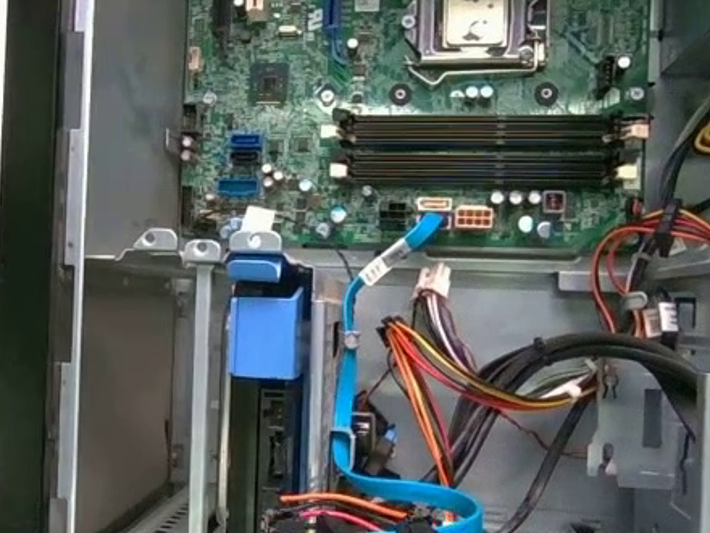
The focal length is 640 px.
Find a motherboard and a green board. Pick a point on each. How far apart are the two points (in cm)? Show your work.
Motherboard: at (397, 65), depth ≈ 34.5 cm
Green board: at (276, 57), depth ≈ 35.5 cm
Gap in the image plane ≈ 6.6 cm
Depth gap = 35.5 - 34.5 = 1.0 cm
Distance = √(gap in the image plane² + depth gap²) = √(6.6² + 1.0²) = 6.7 cm
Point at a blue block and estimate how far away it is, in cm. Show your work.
Location: (265, 328)
Opposite edges: (266, 297), (266, 378)
Apparent span = 378 - 297 = 81 px
Real span ≈ 2.6 cm
Depth = focal length × real span / apparent span = 640 × 2.6 / 81 = 20.5 cm
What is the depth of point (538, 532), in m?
0.341
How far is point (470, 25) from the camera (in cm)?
33.3
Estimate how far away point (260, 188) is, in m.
0.354
